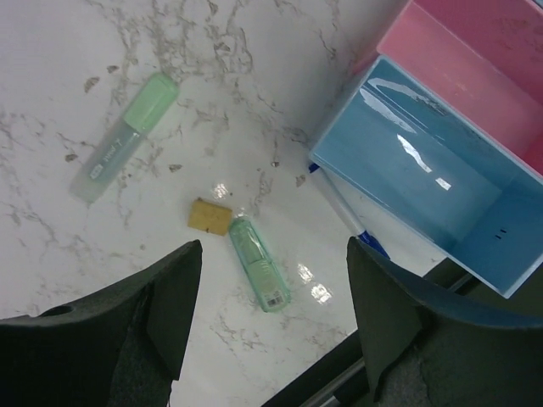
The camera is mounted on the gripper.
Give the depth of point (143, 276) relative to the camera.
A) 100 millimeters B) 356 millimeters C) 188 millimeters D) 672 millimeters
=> A) 100 millimeters
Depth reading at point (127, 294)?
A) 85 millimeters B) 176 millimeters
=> A) 85 millimeters
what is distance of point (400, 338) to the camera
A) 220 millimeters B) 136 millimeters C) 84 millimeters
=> C) 84 millimeters
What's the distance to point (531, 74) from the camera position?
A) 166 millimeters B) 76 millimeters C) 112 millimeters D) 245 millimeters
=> D) 245 millimeters
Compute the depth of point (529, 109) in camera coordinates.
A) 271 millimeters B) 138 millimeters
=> A) 271 millimeters
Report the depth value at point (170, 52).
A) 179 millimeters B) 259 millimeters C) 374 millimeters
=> B) 259 millimeters
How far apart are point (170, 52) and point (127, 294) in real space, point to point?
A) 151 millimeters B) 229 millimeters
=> B) 229 millimeters
